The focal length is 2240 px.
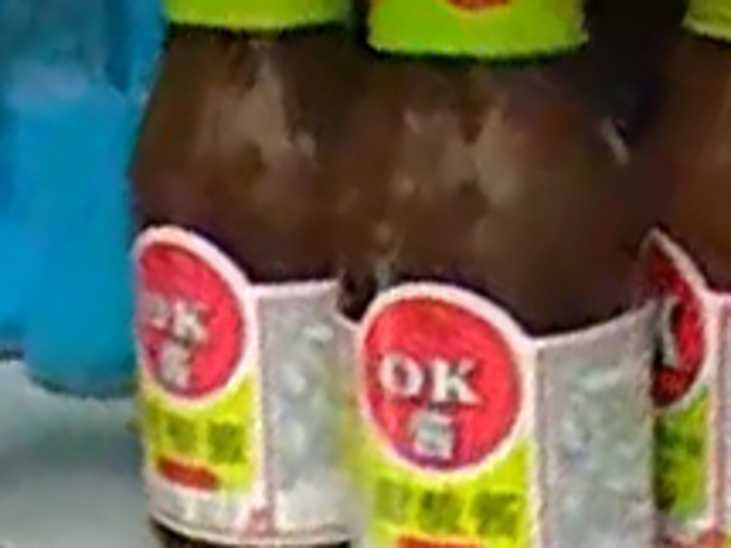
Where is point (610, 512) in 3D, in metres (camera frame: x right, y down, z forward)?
(0.046, 0.044, 0.417)

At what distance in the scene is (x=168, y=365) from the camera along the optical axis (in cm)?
45.5

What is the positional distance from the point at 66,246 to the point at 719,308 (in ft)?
0.74

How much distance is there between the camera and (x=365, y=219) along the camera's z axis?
16.67 inches

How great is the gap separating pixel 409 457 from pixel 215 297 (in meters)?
0.06

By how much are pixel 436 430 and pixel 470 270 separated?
0.03m

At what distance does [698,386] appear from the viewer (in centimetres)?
43.0

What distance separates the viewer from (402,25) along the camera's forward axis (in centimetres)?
40.7

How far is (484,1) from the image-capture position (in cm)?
40.0

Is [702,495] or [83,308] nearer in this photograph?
[702,495]

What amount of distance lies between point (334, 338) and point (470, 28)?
0.238 ft

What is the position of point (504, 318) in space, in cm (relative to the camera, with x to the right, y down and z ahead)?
(2.5, 0.8, 40.2)

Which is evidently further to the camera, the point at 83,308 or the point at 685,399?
the point at 83,308

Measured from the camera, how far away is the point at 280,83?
0.43 meters

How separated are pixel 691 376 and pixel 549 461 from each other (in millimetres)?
40

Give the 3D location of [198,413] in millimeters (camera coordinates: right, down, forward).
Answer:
(-34, 28, 455)

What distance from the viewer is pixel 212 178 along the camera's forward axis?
1.474 feet

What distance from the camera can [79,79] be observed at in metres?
0.58

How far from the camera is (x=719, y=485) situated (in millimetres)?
441

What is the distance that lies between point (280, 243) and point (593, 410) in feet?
0.24
